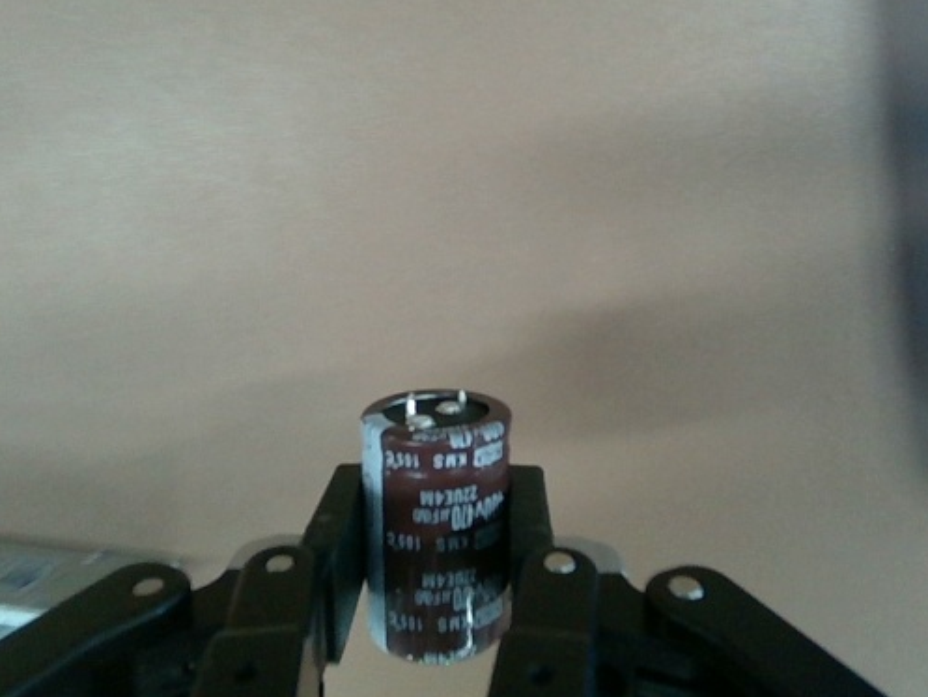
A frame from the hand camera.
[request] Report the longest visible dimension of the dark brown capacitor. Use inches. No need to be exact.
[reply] 2 inches
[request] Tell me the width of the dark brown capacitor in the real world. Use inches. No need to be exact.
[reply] 1 inch
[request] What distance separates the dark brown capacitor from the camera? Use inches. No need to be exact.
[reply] 5 inches
